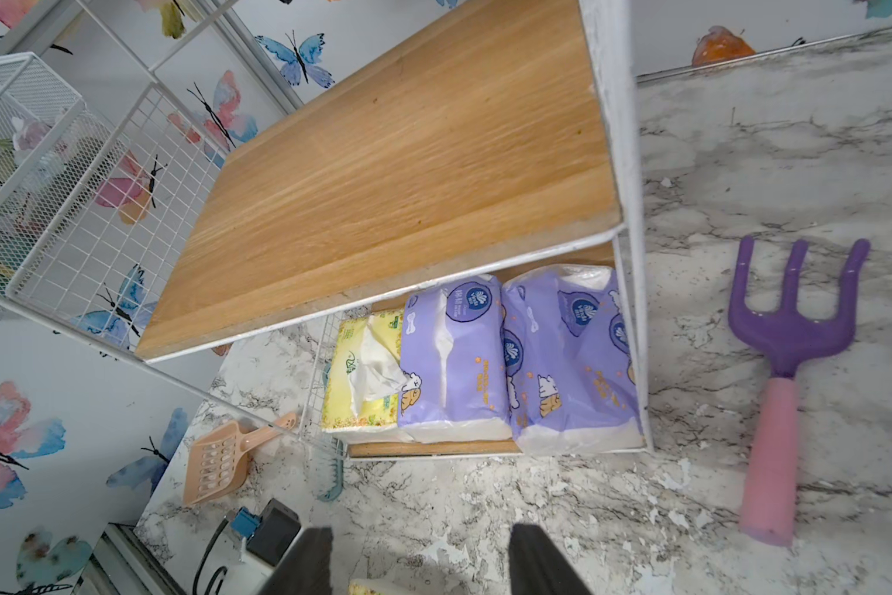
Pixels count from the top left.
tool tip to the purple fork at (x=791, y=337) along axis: 19.4 cm
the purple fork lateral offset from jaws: 27.7 cm right
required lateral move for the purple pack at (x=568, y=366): right
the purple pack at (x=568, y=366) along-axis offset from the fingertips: 19.9 cm
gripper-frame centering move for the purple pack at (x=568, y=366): 12.1 cm right, 7.2 cm down
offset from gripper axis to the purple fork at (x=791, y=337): 27.7 cm right, 4.5 cm down
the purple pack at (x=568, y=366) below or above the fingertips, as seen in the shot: above
